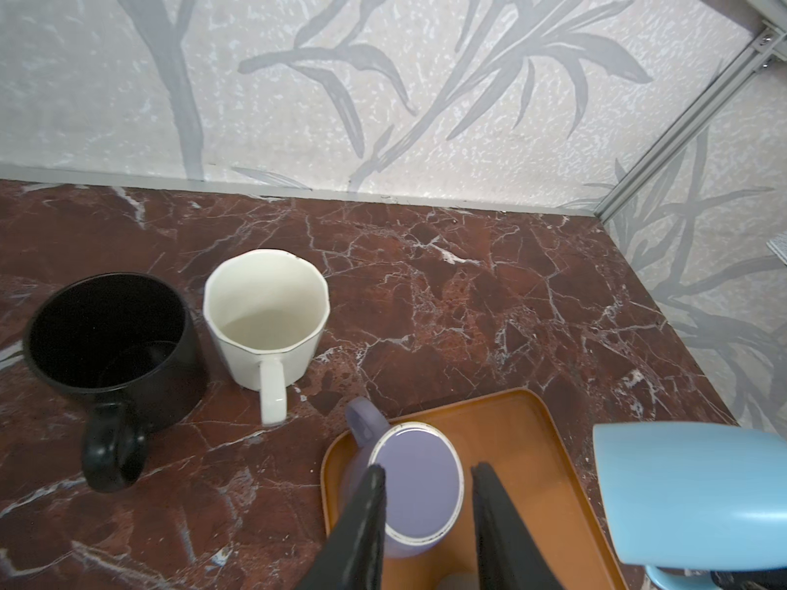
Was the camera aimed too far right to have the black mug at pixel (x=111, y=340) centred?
yes
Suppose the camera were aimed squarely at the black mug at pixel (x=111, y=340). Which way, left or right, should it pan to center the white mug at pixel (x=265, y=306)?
right
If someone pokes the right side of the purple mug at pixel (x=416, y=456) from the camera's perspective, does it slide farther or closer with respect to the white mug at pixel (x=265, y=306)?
closer
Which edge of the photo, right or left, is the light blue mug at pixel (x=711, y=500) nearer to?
right
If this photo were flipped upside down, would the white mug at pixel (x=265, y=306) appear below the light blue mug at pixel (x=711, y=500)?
yes
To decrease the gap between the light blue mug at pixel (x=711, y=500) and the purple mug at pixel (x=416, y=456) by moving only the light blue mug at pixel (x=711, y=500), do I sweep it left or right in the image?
left
